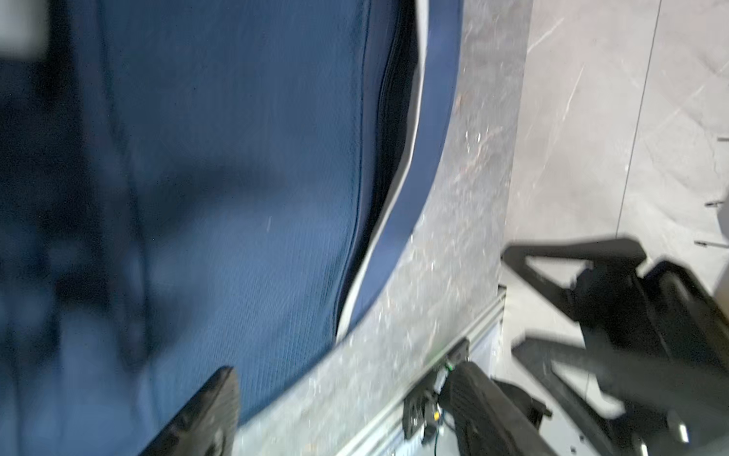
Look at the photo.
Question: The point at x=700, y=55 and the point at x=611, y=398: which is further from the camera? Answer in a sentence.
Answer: Of the point at x=700, y=55 and the point at x=611, y=398, the one sitting further away is the point at x=700, y=55.

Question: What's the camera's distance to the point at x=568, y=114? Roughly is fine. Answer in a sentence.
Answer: The point at x=568, y=114 lies at roughly 653 mm from the camera.

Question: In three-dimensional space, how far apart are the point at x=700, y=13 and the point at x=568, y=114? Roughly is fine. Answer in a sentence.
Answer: Measured point to point, the point at x=700, y=13 and the point at x=568, y=114 are 213 mm apart.

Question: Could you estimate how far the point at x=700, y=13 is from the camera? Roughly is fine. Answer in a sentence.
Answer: The range from the camera to the point at x=700, y=13 is 517 mm.

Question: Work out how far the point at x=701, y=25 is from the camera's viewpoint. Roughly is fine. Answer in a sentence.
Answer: The range from the camera to the point at x=701, y=25 is 520 mm.

